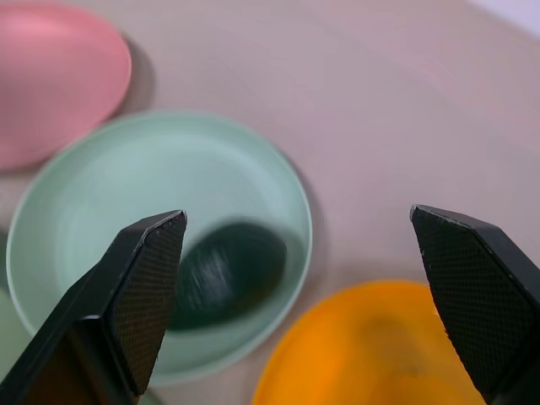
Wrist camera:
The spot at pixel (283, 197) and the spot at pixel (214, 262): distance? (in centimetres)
About 8.6 centimeters apart.
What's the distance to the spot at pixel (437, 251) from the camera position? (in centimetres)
Around 8.8 centimeters.
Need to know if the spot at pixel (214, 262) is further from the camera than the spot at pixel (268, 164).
No
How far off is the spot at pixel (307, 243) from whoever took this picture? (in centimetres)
The depth is 22.7 centimeters.
